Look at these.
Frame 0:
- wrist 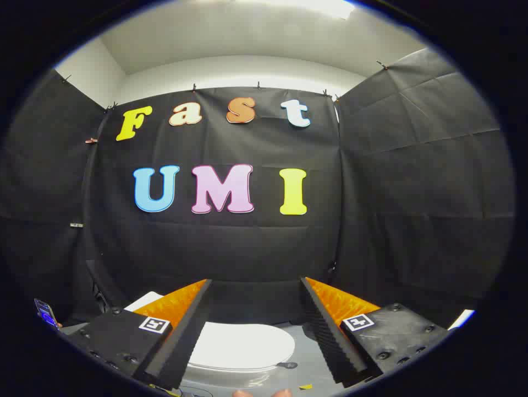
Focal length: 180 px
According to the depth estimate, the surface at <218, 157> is 1033 mm from the camera.
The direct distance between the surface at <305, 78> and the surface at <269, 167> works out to 1111 mm.
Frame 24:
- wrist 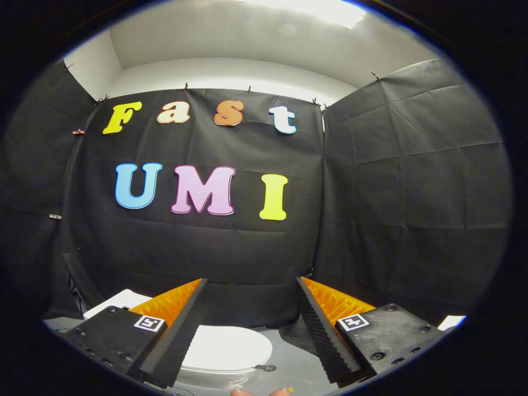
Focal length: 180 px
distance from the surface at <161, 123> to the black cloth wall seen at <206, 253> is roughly 1013 mm
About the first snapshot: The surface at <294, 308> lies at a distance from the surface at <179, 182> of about 1170 mm.
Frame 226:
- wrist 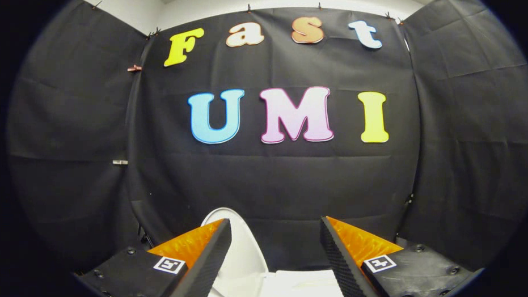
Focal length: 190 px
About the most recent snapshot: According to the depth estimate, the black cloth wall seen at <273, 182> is 904 mm from the camera.
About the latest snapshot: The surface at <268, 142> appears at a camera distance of 911 mm.
